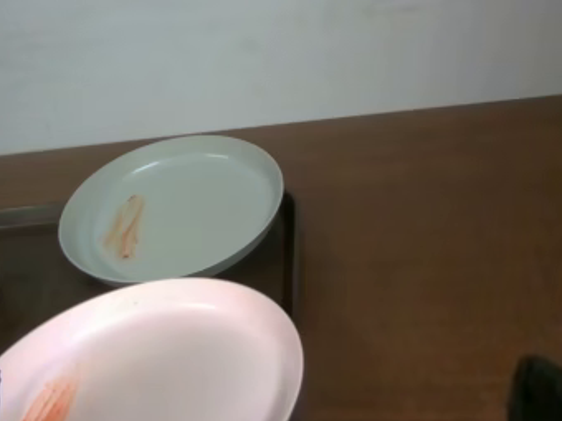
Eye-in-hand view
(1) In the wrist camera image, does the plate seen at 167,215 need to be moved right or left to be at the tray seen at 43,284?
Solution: left
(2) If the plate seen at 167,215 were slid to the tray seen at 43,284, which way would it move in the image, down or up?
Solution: down
